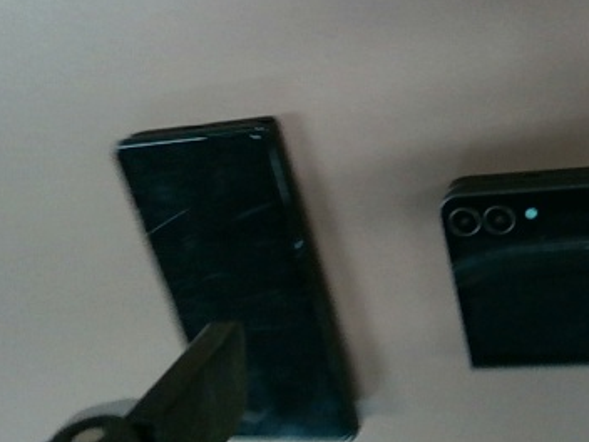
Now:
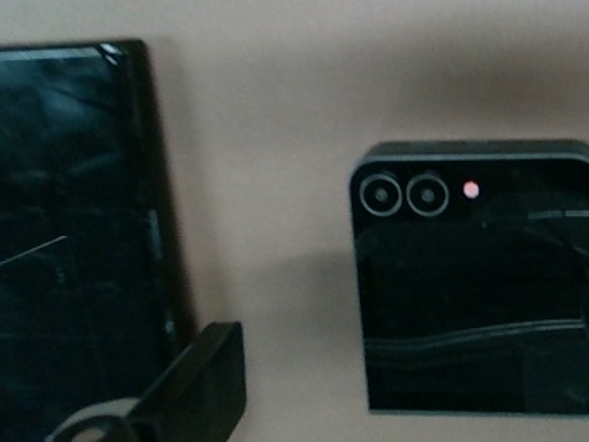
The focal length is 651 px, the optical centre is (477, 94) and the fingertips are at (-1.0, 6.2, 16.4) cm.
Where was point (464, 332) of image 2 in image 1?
[537, 314]
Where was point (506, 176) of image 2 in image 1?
[556, 201]
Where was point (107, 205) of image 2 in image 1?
[267, 238]
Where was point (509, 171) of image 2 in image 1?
[558, 197]
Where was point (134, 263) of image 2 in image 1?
[291, 277]
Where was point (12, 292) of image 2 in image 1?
[209, 300]
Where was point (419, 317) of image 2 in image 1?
[502, 303]
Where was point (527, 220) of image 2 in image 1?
[575, 232]
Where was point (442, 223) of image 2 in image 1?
[512, 238]
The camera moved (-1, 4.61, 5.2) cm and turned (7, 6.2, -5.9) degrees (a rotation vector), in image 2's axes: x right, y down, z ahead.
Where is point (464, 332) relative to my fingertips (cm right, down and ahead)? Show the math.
In image 1: (537, 314)
Lens distortion: small
Corrected for the turn = (537, 314) rotated by (-7, -6.2, 5.9) degrees = (439, 408)
Parallax in y = 408 − 332 = 76 px
Pixels from centre = 408 − 94 = 314 px
Depth = (focal length × move down − pixels from centre × move ahead) ÷ parallax = (651 × 4.61 − 314 × 5.2) ÷ 76 = (3001.11 − 1632.8) ÷ 76 = 1368.31 ÷ 76 = 18.0 cm
Right of the camera = (x − centre x) × depth ÷ focal length = (464 − 477) × 18.0 ÷ 651 = -0.4 cm
Down from the camera = (y − centre y) × depth ÷ focal length = (332 − 94) × 18.0 ÷ 651 = 6.6 cm
From the fingertips = (right, down, depth) − fingertips = (-0.4, 6.6, 18.0) − (-1.0, 6.2, 16.4) = (0.6, 0.4, 1.6) cm
Would the fingertips close on that exact spot? no
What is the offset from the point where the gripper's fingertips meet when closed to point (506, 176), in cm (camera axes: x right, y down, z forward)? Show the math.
In image 1: (556, 201)
Lens distortion: small
Corrected for the turn = (556, 201) rotated by (-7, -6.2, 5.9) degrees = (471, 288)
Parallax in y = 288 − 176 = 112 px
Pixels from centre = 288 − 94 = 194 px
Depth = (focal length × move down − pixels from centre × move ahead) ÷ parallax = (651 × 4.61 − 194 × 5.2) ÷ 112 = (3001.11 − 1008.8) ÷ 112 = 1992.31 ÷ 112 = 17.8 cm
Right of the camera = (x − centre x) × depth ÷ focal length = (506 − 477) × 17.8 ÷ 651 = 0.8 cm
Down from the camera = (y − centre y) × depth ÷ focal length = (176 − 94) × 17.8 ÷ 651 = 2.2 cm
From the fingertips = (right, down, depth) − fingertips = (0.8, 2.2, 17.8) − (-1.0, 6.2, 16.4) = (1.8, -4.0, 1.4) cm
Would the fingertips close on that exact spot? no
